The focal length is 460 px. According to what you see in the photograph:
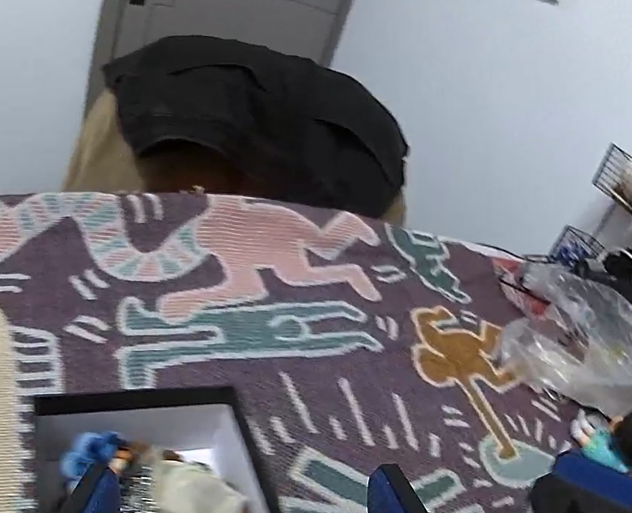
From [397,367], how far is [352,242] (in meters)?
0.177

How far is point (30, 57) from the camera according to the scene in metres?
1.218

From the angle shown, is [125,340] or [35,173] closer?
[125,340]

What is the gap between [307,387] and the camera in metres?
0.326

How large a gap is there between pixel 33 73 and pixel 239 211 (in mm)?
1308

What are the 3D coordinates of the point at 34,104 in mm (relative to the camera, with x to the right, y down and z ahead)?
(-924, -577, 1319)

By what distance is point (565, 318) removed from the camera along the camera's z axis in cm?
49.0

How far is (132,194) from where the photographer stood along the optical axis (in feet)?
1.346

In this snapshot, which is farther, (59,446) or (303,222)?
(303,222)

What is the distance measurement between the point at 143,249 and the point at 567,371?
1.436ft

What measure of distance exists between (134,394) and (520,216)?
3.510 feet

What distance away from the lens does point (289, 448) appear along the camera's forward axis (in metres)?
0.274

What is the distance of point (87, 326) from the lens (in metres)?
0.297

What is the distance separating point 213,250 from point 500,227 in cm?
89.9

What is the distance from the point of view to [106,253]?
1.232 ft

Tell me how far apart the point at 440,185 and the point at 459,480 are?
109.6 cm

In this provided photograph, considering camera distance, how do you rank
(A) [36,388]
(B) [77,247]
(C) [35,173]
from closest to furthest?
(A) [36,388]
(B) [77,247]
(C) [35,173]

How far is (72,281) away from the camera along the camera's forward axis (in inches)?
13.09

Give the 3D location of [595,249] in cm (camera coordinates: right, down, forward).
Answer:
(59.8, -4.5, 85.4)

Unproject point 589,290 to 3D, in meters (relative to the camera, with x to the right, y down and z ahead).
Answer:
(0.354, 0.025, 0.518)

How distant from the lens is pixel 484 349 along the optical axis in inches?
18.36

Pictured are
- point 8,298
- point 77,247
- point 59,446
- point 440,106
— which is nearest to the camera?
point 59,446

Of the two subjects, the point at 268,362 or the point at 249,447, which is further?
the point at 268,362
